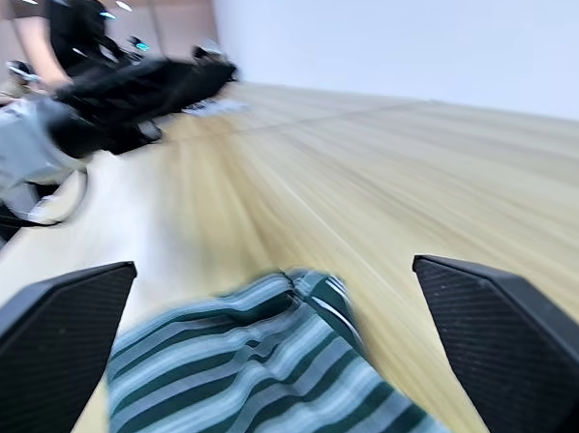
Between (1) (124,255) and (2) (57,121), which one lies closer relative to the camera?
(2) (57,121)

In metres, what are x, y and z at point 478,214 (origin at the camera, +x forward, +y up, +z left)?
(0.324, 0.002, -0.206)

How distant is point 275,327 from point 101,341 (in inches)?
5.69

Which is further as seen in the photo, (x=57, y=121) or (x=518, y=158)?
(x=518, y=158)

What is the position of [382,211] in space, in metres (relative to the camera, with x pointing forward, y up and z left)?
(0.350, 0.006, -0.111)

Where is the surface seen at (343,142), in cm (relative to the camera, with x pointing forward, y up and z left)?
(60.1, 14.9, -10.8)

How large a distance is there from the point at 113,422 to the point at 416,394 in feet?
0.56

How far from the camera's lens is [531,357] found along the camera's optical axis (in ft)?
0.18

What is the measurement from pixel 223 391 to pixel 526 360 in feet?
0.53

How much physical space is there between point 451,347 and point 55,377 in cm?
9.6

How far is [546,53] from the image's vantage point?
53.2 centimetres

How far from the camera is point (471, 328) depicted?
0.232ft

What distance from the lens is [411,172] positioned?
0.44 m

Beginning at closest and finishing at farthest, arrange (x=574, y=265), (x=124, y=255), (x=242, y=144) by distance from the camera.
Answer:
(x=574, y=265), (x=124, y=255), (x=242, y=144)

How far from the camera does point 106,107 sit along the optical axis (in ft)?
0.77

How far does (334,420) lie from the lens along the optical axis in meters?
0.15

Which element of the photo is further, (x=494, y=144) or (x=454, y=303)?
(x=494, y=144)

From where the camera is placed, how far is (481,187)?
0.38 meters

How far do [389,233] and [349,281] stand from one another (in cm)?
8.9

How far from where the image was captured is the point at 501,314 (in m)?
0.06

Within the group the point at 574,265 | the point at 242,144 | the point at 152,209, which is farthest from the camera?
the point at 242,144

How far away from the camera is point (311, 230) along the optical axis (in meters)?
0.33

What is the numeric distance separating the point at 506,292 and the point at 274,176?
1.423 ft
